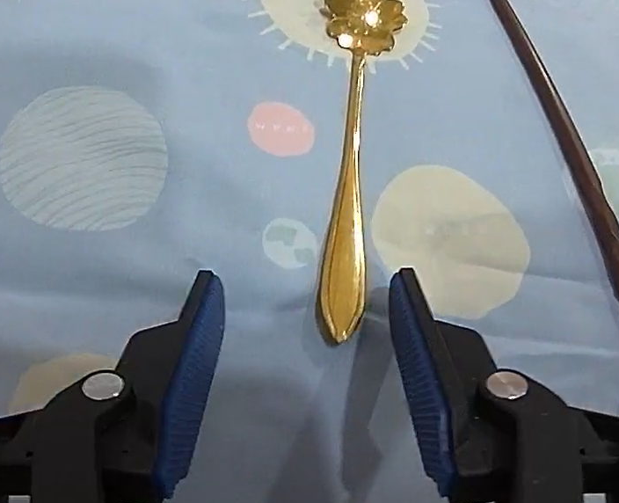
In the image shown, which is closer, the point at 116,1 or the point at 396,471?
the point at 396,471

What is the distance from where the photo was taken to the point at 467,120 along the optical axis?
165 mm

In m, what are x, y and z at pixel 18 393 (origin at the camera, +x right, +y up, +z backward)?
(-0.067, -0.037, -0.112)

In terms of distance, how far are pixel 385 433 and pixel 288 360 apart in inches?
1.16

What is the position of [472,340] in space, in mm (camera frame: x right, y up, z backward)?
(30, -18, -98)

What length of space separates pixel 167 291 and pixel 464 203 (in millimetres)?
87

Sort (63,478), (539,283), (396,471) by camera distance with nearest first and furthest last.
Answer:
1. (63,478)
2. (396,471)
3. (539,283)

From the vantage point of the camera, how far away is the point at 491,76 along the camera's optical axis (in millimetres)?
175

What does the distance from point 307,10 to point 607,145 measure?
0.119 m

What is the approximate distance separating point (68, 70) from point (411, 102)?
0.353 ft

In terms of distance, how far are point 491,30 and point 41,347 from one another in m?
0.183

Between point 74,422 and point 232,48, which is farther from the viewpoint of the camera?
point 232,48

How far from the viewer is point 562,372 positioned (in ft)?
0.457

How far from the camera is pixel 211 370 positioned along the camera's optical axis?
11.4 centimetres

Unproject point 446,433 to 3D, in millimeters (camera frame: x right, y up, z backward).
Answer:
(21, -29, -79)

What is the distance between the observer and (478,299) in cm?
14.3

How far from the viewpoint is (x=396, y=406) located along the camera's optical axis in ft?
0.422

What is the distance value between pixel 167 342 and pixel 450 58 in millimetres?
136

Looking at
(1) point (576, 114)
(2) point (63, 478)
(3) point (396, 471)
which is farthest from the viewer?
(1) point (576, 114)

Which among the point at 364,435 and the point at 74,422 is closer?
the point at 74,422

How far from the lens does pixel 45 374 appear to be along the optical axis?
11.5 centimetres

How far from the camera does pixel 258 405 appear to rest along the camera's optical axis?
0.123 m

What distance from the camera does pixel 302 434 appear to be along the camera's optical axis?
4.81 inches
